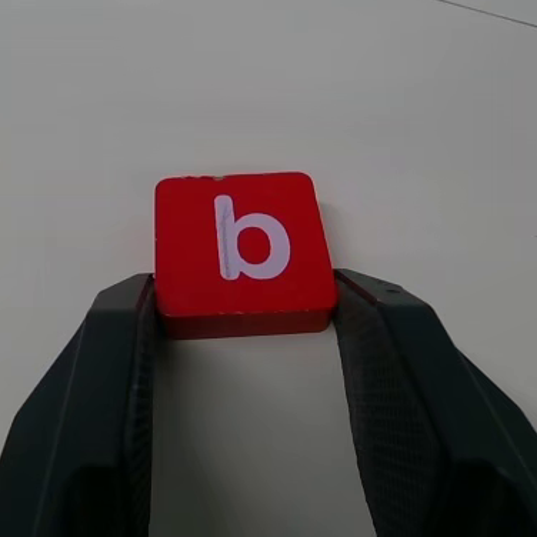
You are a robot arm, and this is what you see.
Quick check: the red letter block wider than 10 mm? Yes or no? -> Yes.
Can you tell how far the red letter block is from the camera in millimeters? -> 97 mm.
